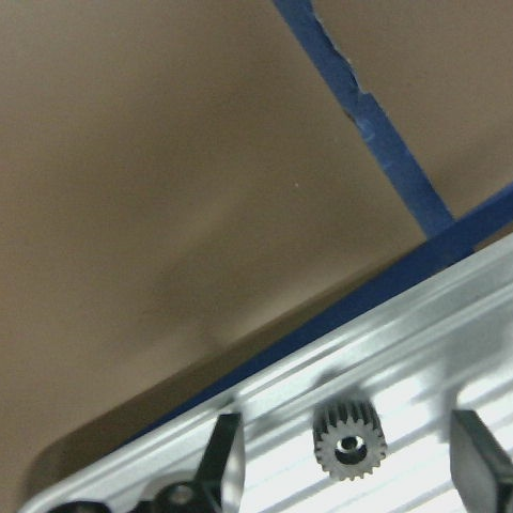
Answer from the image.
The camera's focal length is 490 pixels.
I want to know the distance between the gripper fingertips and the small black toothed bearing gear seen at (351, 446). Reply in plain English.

Measured at the fingertips, my distance to the small black toothed bearing gear seen at (351, 446) is 0.4 in.

